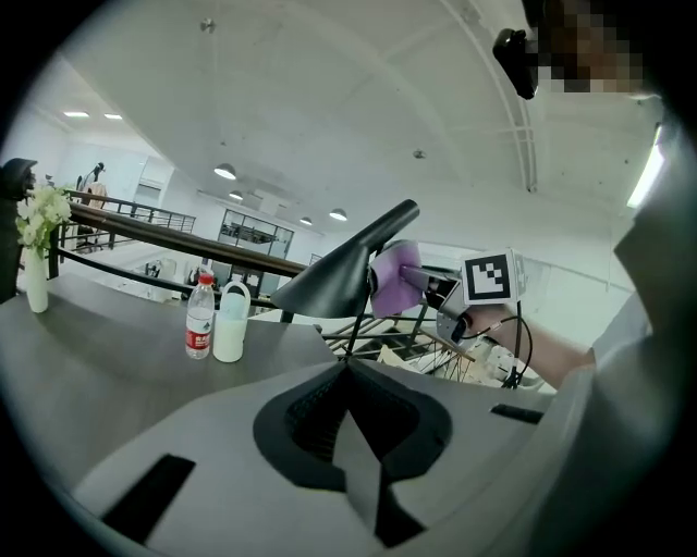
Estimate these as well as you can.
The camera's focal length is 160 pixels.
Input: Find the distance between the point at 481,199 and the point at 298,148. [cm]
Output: Around 387cm, point to point.
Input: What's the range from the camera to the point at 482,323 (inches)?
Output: The camera is 7in from the point at 482,323.
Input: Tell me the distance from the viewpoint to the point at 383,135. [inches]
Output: I'd estimate 89in.
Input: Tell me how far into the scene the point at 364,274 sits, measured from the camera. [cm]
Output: Its depth is about 26cm.
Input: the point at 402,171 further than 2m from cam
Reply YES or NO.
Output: YES.
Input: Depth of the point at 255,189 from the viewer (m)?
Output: The point at 255,189 sits about 4.84m away.
